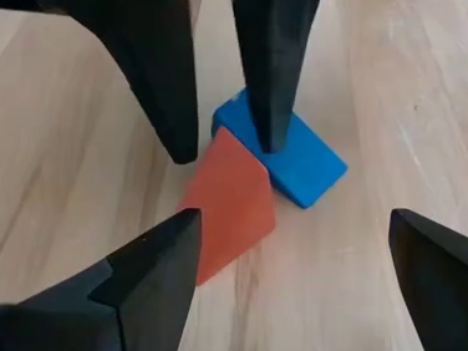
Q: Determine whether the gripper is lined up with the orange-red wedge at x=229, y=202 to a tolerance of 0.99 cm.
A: No.
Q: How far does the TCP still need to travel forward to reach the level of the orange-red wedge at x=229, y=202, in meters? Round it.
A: Around 0.04 m.
